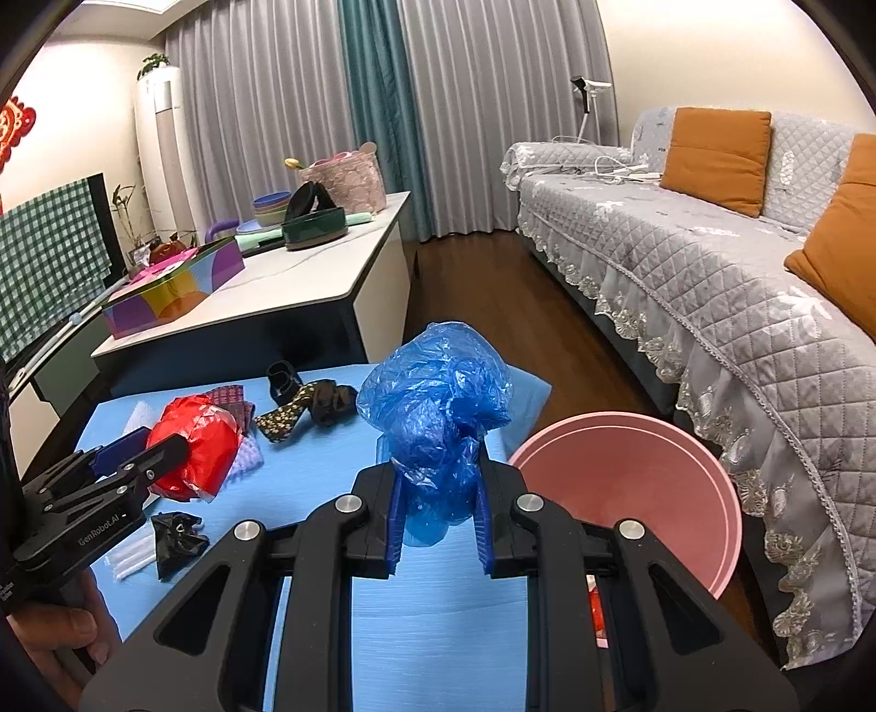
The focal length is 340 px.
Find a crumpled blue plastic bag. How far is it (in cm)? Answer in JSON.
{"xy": [438, 405], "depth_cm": 9.7}
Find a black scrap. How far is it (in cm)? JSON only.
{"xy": [175, 539], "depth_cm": 19.3}
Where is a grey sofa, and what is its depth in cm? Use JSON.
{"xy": [712, 263], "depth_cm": 37.5}
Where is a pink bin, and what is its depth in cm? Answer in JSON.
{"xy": [635, 487], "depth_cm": 34.3}
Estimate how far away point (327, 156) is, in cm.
178.6
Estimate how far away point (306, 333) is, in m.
0.383
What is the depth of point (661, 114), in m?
1.013
